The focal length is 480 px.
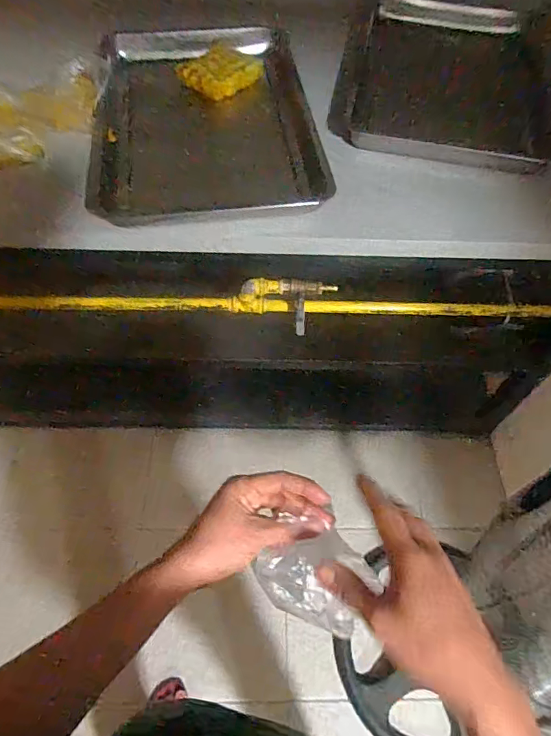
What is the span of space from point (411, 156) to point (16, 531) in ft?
4.581

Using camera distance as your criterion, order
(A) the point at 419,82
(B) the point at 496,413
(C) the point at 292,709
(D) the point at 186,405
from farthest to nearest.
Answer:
1. (D) the point at 186,405
2. (B) the point at 496,413
3. (C) the point at 292,709
4. (A) the point at 419,82

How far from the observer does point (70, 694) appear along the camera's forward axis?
13.42 inches

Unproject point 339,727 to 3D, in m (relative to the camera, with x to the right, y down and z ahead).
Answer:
(0.149, 0.829, 1.105)

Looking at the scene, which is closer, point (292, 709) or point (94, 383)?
point (292, 709)

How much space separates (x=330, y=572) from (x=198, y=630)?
3.330ft

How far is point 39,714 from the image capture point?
33.3 cm

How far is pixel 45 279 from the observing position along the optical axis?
0.933 metres

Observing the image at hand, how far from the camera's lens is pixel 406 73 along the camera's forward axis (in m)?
0.954

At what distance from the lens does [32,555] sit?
1371mm

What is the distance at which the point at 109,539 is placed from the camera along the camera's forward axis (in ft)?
4.504

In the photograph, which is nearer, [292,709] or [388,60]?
[388,60]

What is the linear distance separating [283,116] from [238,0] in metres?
0.385

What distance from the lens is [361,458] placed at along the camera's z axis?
1.464 metres

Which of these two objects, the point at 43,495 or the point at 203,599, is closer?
the point at 203,599

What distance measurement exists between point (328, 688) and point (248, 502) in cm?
104.6

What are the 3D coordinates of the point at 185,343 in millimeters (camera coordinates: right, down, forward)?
(-262, -72, 1389)

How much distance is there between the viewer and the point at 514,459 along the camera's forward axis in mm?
1274

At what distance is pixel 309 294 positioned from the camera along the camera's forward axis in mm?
819

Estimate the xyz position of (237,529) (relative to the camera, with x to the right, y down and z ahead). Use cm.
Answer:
(-3.1, 13.1, 39.0)

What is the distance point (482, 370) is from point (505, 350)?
85 mm

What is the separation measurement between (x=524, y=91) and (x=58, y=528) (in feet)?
5.030

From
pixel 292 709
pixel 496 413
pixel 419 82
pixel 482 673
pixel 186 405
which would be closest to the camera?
pixel 482 673
